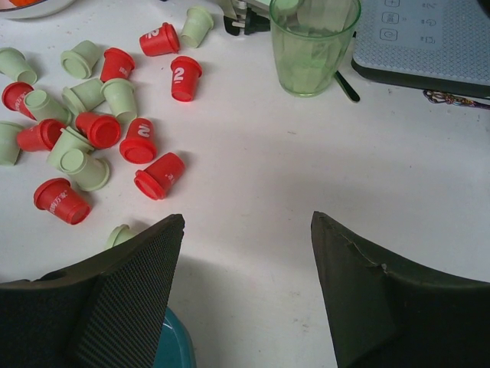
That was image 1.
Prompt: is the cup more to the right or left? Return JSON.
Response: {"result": "left"}

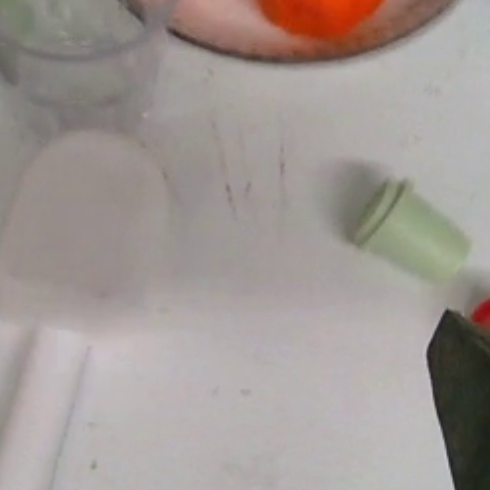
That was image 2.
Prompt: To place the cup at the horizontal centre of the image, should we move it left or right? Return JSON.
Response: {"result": "left"}

